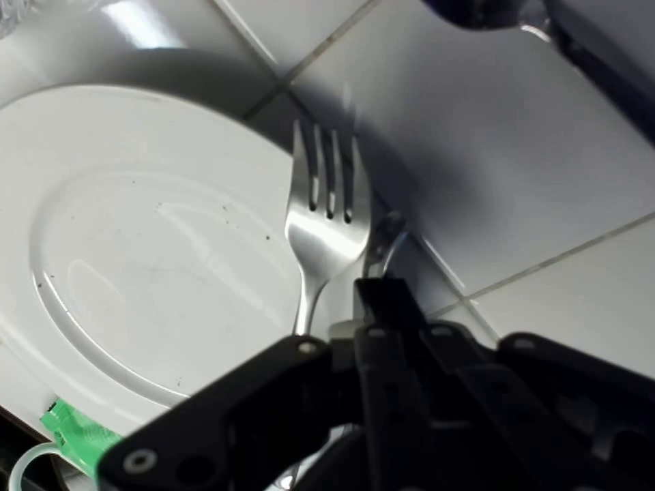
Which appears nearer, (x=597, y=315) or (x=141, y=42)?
(x=141, y=42)

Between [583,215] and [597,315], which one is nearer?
[583,215]

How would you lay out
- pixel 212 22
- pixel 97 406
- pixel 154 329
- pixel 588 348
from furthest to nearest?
pixel 97 406 → pixel 154 329 → pixel 588 348 → pixel 212 22

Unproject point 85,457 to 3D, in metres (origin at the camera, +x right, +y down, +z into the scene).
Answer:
(-0.150, 0.131, 0.300)

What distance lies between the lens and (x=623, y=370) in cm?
11.5

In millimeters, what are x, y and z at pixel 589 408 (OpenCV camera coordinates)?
(56, 35, 112)

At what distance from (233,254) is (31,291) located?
108mm

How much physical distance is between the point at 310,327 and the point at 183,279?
6.7 cm

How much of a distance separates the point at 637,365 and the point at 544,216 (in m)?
0.08

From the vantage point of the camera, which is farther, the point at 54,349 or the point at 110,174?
the point at 54,349

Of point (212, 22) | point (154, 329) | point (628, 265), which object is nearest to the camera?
point (212, 22)

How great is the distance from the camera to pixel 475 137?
6.68 inches

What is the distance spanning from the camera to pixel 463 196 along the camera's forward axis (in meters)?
0.18

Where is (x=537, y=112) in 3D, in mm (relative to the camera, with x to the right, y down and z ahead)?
(65, -42, 162)

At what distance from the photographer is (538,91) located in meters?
0.16

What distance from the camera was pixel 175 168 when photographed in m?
0.17

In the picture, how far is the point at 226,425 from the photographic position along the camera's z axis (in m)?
0.09

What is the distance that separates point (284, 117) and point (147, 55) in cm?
5.3

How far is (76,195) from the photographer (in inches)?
7.72

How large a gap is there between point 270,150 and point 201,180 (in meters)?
0.03

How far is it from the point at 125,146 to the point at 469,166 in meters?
0.12

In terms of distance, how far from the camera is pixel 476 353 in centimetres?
11.9

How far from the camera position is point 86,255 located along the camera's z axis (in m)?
0.22
